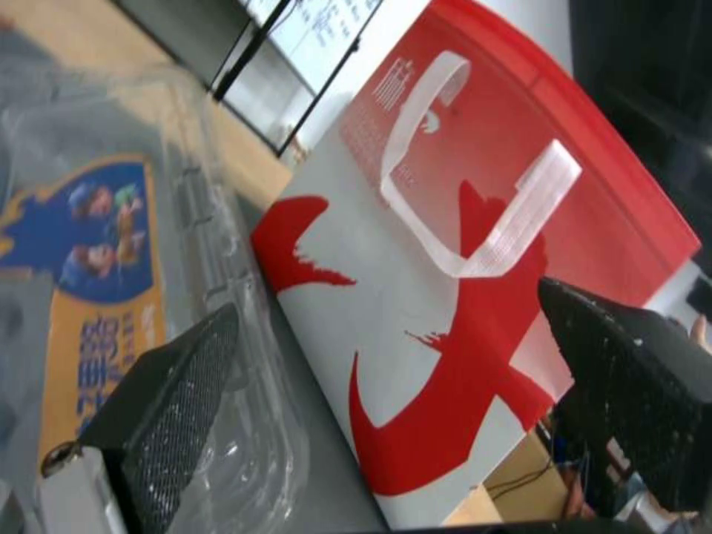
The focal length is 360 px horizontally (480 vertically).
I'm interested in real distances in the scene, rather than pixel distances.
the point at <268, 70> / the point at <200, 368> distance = 2940 millimeters
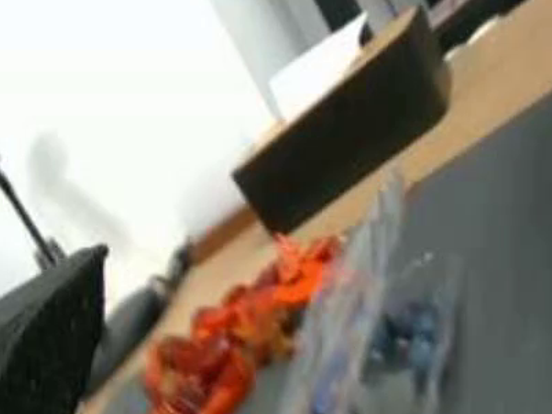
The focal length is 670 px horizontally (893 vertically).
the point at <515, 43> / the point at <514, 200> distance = 265 millimeters
